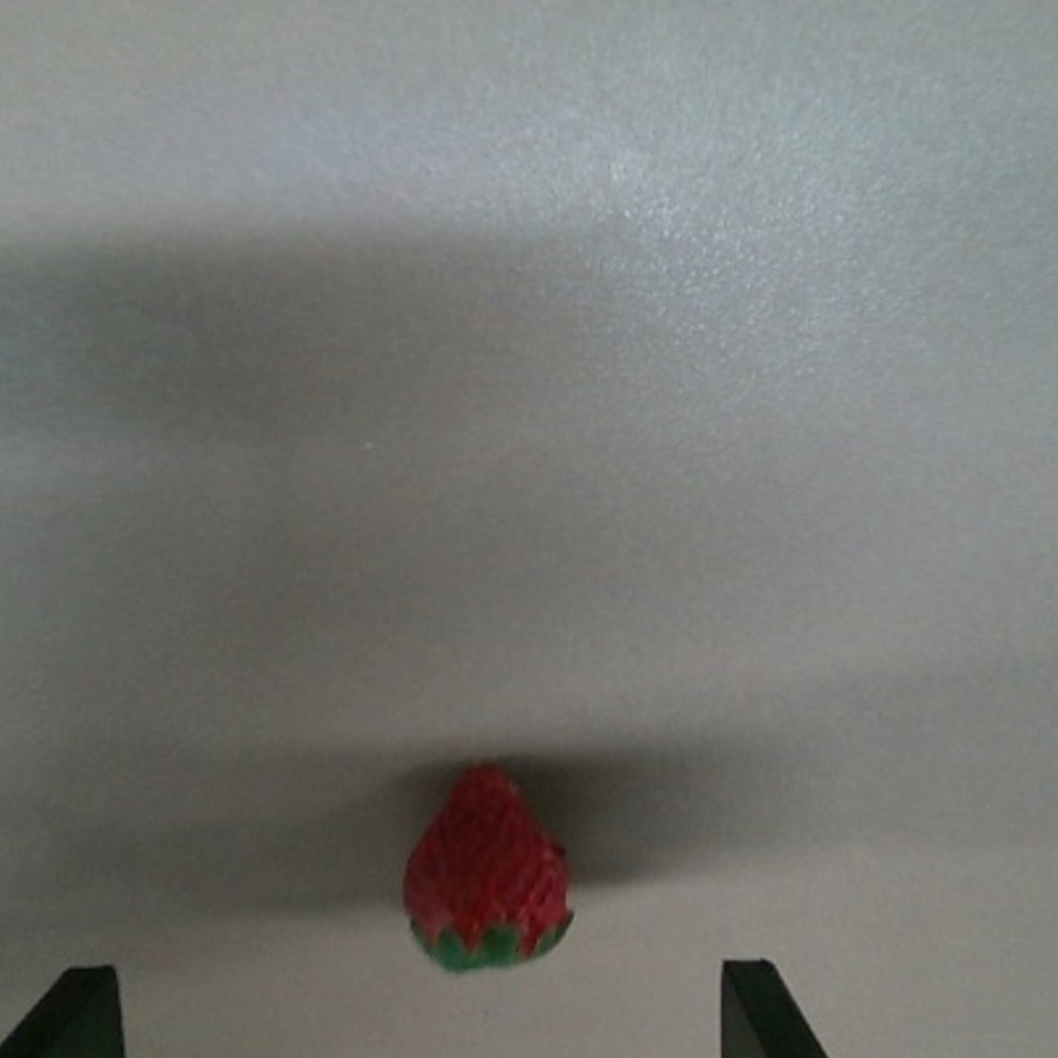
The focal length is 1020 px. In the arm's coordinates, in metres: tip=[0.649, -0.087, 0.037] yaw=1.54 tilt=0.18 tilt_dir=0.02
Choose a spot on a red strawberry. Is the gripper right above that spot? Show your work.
Red strawberry: at (488, 880)
Where the gripper would land: (428, 922)
Offset right in the image ≈ 0.011 m
Offset up in the image ≈ 0.007 m
Image right, in the arm's axes = (cos(yaw), sin(yaw)) = (cos(1.54), sin(1.54)) = (0.031, 1.000)
Image up, in the arm's axes = (-sin(yaw), cos(yaw)) = (-1.000, 0.031)
Move = offset right × image right + offset up × image up = 0.011 × (0.031, 1.000) + 0.007 × (-1.000, 0.031) = (-0.007, 0.011) m
New position = tip + move = (0.649, -0.087) + (-0.007, 0.011) = (0.642, -0.076) m
Distance to move = √((-0.007)² + 0.011²) = 0.013 m
Lined up (within 0.02 m)? 0.013 < 0.02, so yes
